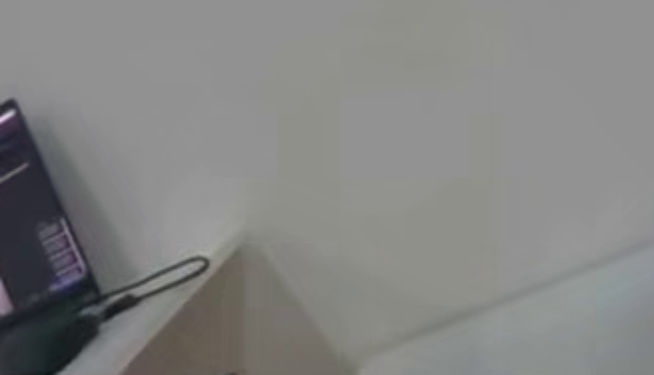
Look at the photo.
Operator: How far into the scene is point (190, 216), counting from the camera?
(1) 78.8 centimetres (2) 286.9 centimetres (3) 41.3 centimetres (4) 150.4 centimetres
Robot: (1) 78.8 centimetres
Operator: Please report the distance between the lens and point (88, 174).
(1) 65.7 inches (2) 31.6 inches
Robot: (2) 31.6 inches
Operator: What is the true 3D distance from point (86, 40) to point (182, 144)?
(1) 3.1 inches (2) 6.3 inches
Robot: (2) 6.3 inches
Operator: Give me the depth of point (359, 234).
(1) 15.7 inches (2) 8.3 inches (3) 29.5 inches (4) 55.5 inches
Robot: (3) 29.5 inches
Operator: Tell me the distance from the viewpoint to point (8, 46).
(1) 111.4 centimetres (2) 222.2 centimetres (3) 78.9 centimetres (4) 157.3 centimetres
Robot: (3) 78.9 centimetres
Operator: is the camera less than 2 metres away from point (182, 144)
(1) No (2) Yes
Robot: (2) Yes
